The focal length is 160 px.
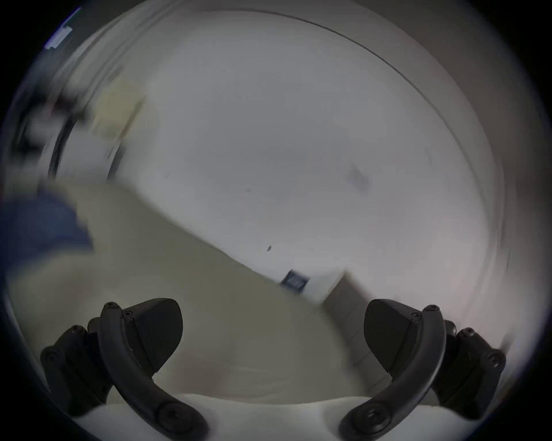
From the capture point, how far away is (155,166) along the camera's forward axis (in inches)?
39.39

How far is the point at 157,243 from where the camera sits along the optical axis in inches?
26.81

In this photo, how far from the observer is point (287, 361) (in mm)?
454

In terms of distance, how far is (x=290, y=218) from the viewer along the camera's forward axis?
113.2 centimetres

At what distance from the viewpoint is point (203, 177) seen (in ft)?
3.44

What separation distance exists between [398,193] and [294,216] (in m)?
0.96

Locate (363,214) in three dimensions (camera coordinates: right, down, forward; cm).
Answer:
(68.5, -4.9, 116.4)

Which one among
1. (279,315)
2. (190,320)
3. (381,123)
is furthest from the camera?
(381,123)

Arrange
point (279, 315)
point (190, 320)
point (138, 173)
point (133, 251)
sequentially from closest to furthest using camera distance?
1. point (190, 320)
2. point (133, 251)
3. point (279, 315)
4. point (138, 173)

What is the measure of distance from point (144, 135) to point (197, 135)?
54.8 centimetres

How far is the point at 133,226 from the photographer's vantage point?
0.64 metres

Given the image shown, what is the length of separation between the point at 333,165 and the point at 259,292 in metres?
1.00

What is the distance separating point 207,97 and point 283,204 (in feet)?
3.53

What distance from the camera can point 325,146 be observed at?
1109 millimetres

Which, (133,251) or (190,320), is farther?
(133,251)

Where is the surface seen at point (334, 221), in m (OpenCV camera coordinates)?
(0.430, 0.005, 1.155)

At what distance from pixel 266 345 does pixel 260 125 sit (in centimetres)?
129.1

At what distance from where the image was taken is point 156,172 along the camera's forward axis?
3.297 feet

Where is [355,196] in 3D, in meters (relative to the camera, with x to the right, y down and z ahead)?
(0.608, -0.185, 1.155)

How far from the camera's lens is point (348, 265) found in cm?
117.4

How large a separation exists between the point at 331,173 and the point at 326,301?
935 mm

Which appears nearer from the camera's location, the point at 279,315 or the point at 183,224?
the point at 279,315
